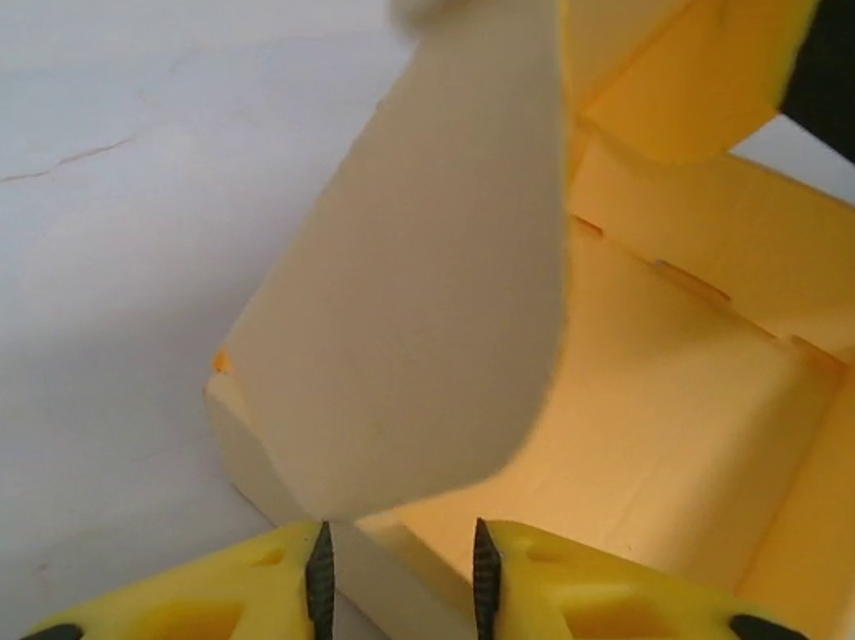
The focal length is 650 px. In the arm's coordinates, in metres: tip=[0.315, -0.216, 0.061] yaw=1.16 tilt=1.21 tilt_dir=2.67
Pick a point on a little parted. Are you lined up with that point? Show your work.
Little parted: pixel (397, 611)
Going straight down, the gripper lands at: (390, 592)
Offset right in the image ~ 0.003 m
Offset up in the image ~ 0.003 m
Image right, in the arm's axes = (cos(yaw), sin(yaw)) = (cos(1.16), sin(1.16)) = (0.399, 0.917)
Image up, in the arm's axes = (-sin(yaw), cos(yaw)) = (-0.917, 0.399)
Move = offset right * image right + offset up * image up = 0.003 * (0.399, 0.917) + 0.003 * (-0.917, 0.399) = (-0.002, 0.004) m
Goal = tip + move = (0.315, -0.216) + (-0.002, 0.004) = (0.313, -0.212) m
Length of the move = sqrt((-0.002)**2 + 0.004**2) = 0.004 m
Lined up (within 0.02 m)? 0.004 < 0.02, so yes
